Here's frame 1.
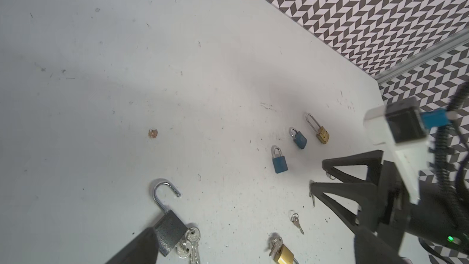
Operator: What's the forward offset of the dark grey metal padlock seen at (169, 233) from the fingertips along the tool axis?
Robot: 78 mm
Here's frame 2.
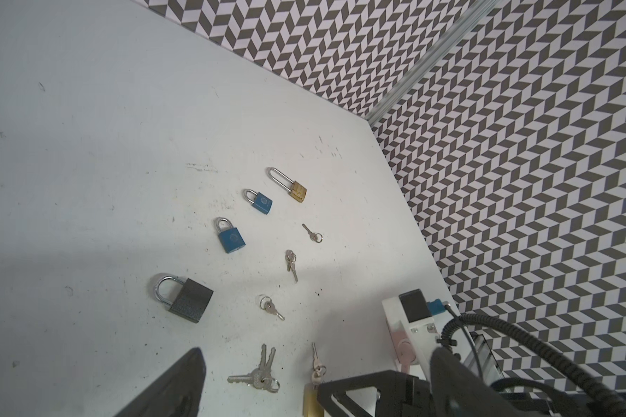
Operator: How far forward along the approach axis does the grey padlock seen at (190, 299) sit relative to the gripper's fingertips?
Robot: 115 mm
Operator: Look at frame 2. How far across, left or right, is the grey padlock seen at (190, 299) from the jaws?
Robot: Left: 118 mm
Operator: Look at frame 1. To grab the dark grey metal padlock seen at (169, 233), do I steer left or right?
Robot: Left
